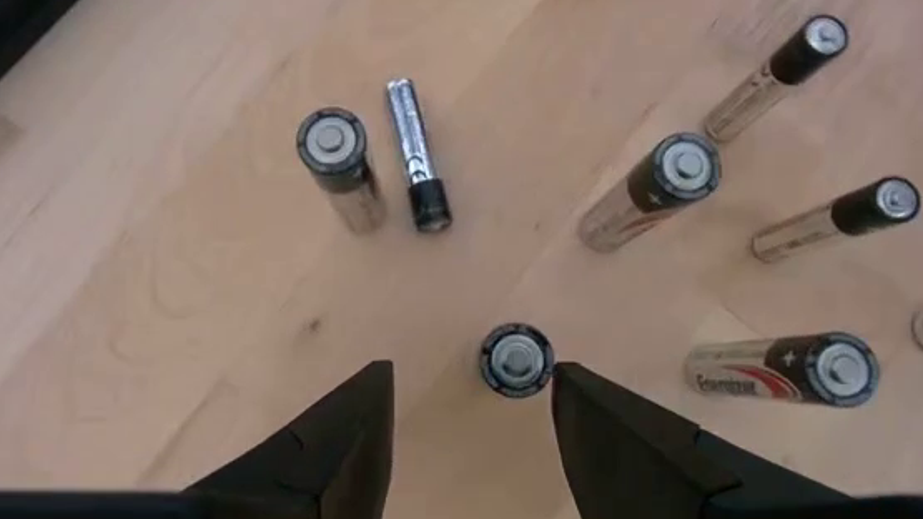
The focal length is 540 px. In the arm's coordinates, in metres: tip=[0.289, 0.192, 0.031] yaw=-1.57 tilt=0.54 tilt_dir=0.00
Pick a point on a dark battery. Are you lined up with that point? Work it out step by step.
Dark battery: at (331, 133)
Going straight down, the gripper lands at: (480, 390)
Error right in the image ≈ -0.029 m
Error up in the image ≈ 0.050 m
Image right, in the arm's axes = (cos(yaw), sin(yaw)) = (cos(-1.57), sin(-1.57)) = (0.001, -1.000)
Image up, in the arm's axes = (-sin(yaw), cos(yaw)) = (1.000, 0.001)
Move = error right × image right + error up × image up = -0.029 × (0.001, -1.000) + 0.050 × (1.000, 0.001) = (0.050, 0.029) m
New position = tip + move = (0.289, 0.192) + (0.050, 0.029) = (0.339, 0.221) m
Length of the move = √(0.050² + 0.029²) = 0.058 m
Lined up (within 0.02 m)? 0.058 ≥ 0.02, so no
